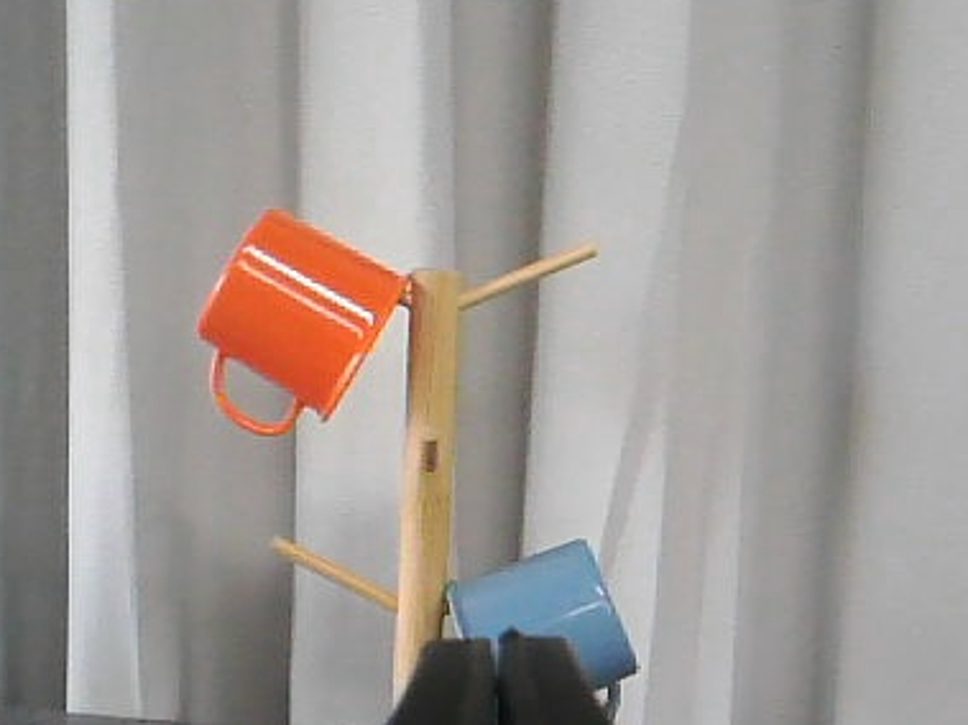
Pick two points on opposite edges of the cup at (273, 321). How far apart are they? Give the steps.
Real size ≈ 6.5 cm
Edges: (216, 288), (357, 371)
Apparent size = √((357 − 216)² + (371 − 288)²) = 164 px
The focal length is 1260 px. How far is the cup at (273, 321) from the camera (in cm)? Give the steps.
Distance from the camera = focal length × real size / apparent size = 1260 × 6.5 / 164 = 49.9 cm
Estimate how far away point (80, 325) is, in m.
0.693
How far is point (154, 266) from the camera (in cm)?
68.2
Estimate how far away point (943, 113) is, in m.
0.634
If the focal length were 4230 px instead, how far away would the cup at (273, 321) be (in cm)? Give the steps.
Distance from the camera = focal length × real size / apparent size = 4230 × 6.5 / 164 = 167.7 cm
